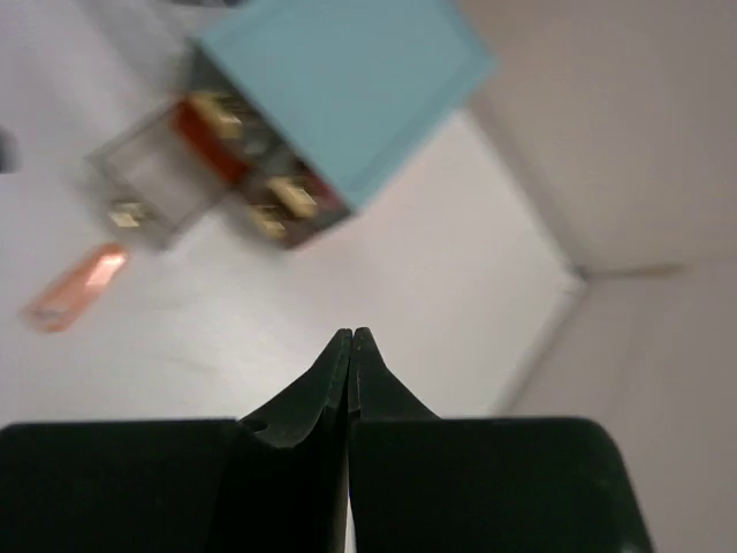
> Please estimate how far the surface at column 565, row 346 lies from the surface at column 488, row 197.
[1] 228 millimetres [2] 119 millimetres
[1]
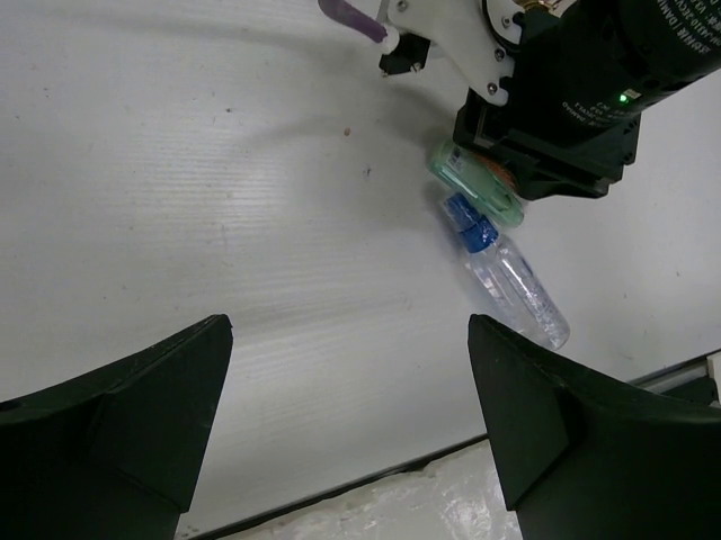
> Please estimate how far the surface at column 144, row 381 lies from the surface at column 465, row 33.
[1] 309 millimetres [2] 205 millimetres [3] 89 millimetres [4] 135 millimetres
[2]
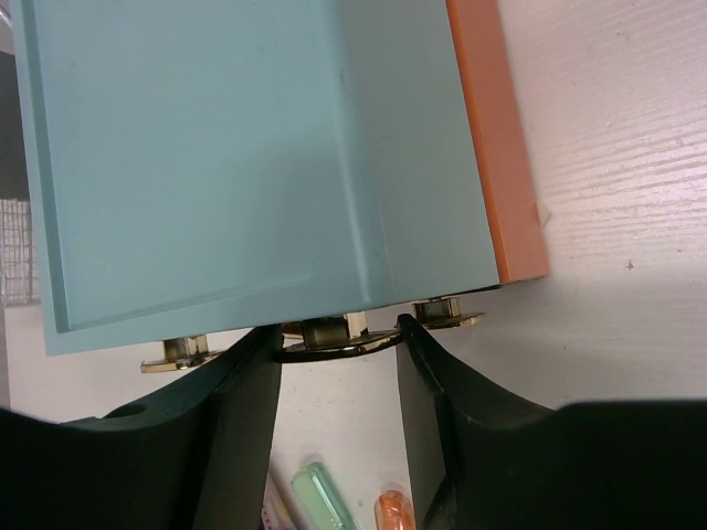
> Please estimate how far the surface at column 189, row 479 lies from the surface at column 285, row 293.
[1] 40 millimetres [2] 12 millimetres [3] 22 millimetres [4] 7 millimetres
[1]
